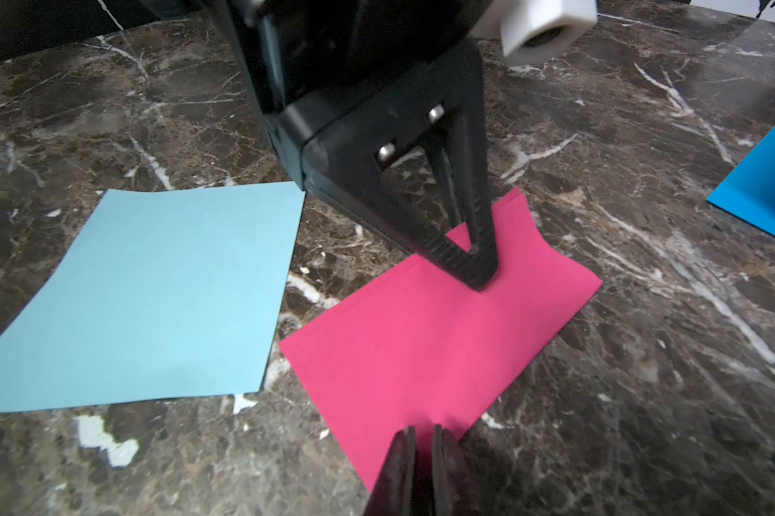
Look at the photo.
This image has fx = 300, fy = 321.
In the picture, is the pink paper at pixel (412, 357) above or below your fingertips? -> above
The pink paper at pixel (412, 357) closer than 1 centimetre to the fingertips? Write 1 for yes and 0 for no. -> 0
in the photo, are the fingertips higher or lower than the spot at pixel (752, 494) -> higher
